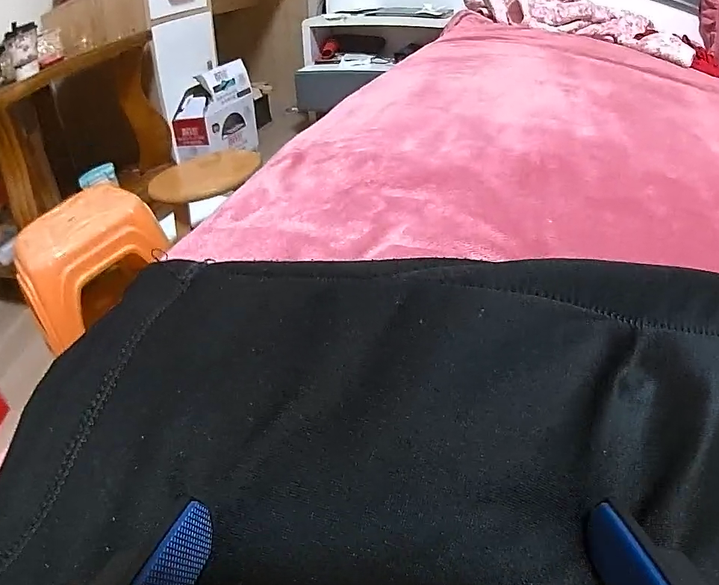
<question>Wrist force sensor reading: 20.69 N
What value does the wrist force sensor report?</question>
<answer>The wrist force sensor reports 20.69 N.</answer>
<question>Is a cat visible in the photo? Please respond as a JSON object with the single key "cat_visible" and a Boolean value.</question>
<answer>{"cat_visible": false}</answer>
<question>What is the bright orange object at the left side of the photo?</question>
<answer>A plastic stool</answer>
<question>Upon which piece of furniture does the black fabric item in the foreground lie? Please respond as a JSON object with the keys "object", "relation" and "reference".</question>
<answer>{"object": "black fabric item", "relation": "on", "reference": "bed"}</answer>
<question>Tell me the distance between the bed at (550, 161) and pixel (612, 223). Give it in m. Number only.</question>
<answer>0.081</answer>
